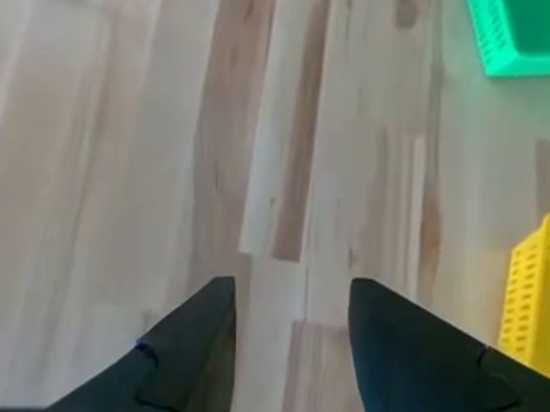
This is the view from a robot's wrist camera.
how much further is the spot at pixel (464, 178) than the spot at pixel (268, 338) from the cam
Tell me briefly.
Roughly 5.9 centimetres farther from the camera.
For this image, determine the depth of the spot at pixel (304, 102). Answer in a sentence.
The camera is 41.2 centimetres from the spot at pixel (304, 102).
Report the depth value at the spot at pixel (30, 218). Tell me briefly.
Close to 35.2 centimetres.
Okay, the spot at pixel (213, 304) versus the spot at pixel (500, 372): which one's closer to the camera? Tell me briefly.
Looks like the spot at pixel (500, 372).
